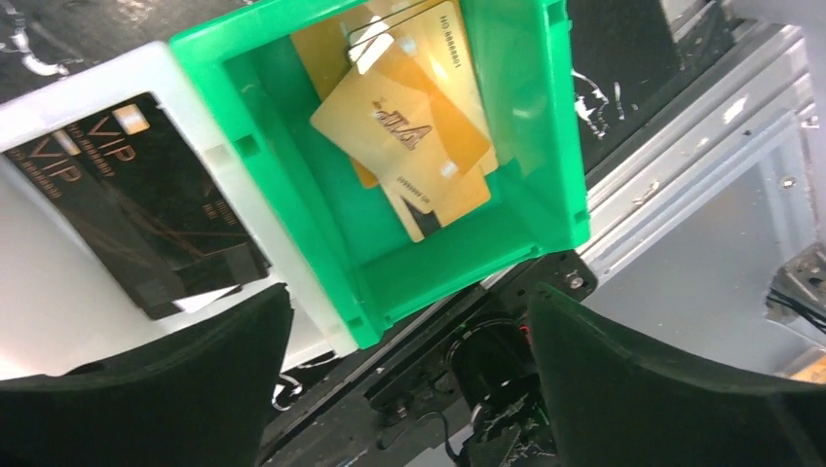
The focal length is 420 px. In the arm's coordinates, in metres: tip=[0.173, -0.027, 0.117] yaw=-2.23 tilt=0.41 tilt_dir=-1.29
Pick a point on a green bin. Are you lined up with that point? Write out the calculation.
Green bin: at (386, 274)
Where the gripper would land: (361, 179)
Offset right in the picture ≈ 0.010 m
Offset up in the picture ≈ -0.060 m
Picture right, in the arm's axes = (cos(yaw), sin(yaw)) = (cos(-2.23), sin(-2.23)) = (-0.612, -0.790)
Picture up, in the arm's axes = (-sin(yaw), cos(yaw)) = (0.790, -0.612)
Move = offset right * picture right + offset up * picture up = 0.010 * (-0.612, -0.790) + (-0.060) * (0.790, -0.612) = (-0.054, 0.029) m
Target = tip + move = (0.173, -0.027) + (-0.054, 0.029) = (0.119, 0.002) m
Length of the move = sqrt((-0.054)^2 + 0.029^2) = 0.061 m
Lined up (within 0.02 m)? 0.061 >= 0.02, so no
